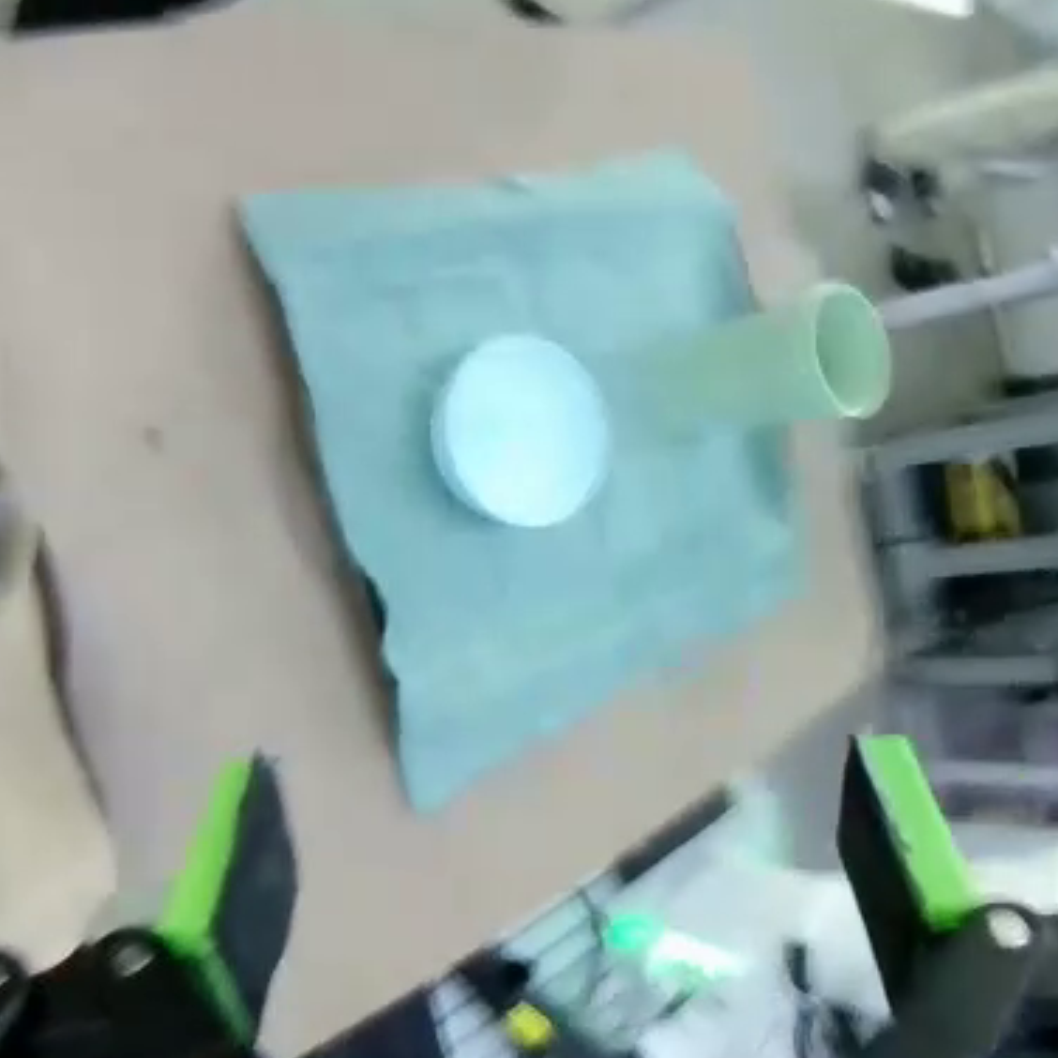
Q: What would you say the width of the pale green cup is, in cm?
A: 7 cm.
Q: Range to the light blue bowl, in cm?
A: 60 cm.
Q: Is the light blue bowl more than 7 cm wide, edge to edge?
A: Yep.
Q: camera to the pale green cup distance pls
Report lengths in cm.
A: 62 cm.
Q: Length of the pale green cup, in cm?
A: 18 cm.
